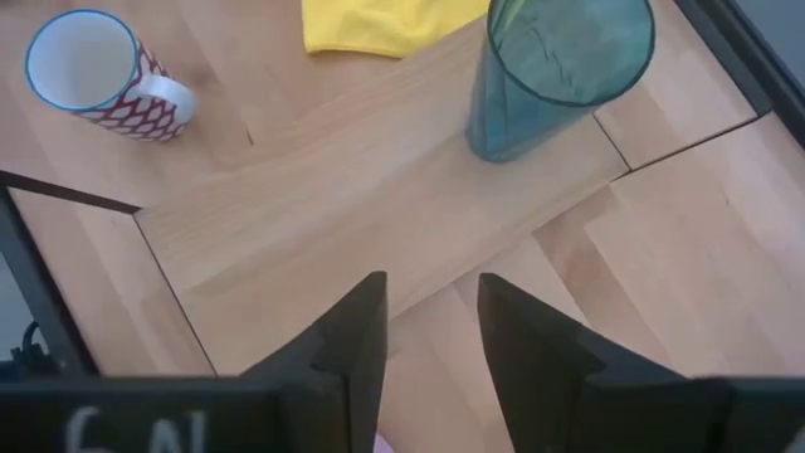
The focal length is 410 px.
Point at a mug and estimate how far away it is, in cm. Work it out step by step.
Position in the image: (96, 74)
Edge pixels: (90, 120), (133, 34)
Size in the image = √((133 − 90)² + (120 − 34)²) = 96 px
True size ≈ 7.4 cm
Depth = focal length × true size / size in the image = 410 × 7.4 / 96 = 31.6 cm
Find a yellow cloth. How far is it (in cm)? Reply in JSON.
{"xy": [384, 27], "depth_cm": 41.4}
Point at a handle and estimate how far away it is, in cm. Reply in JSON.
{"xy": [160, 87], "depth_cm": 32.6}
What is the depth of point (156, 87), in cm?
32.3
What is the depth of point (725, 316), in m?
0.393
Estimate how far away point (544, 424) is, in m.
0.073
